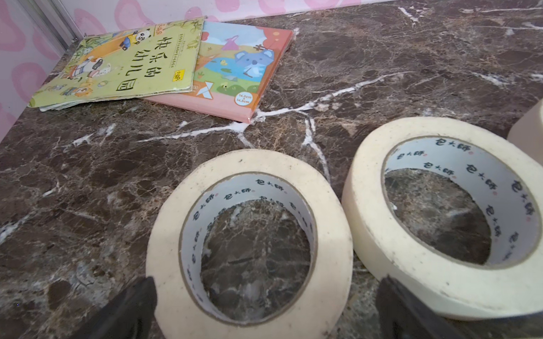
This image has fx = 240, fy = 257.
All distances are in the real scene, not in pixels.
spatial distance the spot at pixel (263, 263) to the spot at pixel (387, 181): 11.2cm.
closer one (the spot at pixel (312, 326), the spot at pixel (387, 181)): The spot at pixel (312, 326).
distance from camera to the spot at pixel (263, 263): 16.4cm.
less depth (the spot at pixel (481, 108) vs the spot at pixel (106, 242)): The spot at pixel (106, 242).
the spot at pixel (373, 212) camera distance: 14.1cm.
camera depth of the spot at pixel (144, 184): 20.0cm.
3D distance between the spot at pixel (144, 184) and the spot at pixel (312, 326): 16.2cm.
